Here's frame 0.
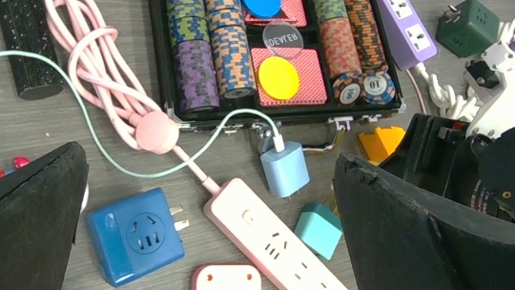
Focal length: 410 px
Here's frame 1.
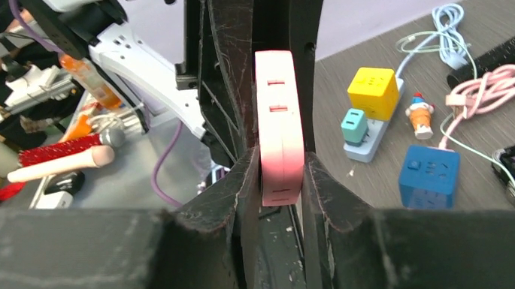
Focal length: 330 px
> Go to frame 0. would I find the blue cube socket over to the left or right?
left
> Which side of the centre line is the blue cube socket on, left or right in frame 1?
right
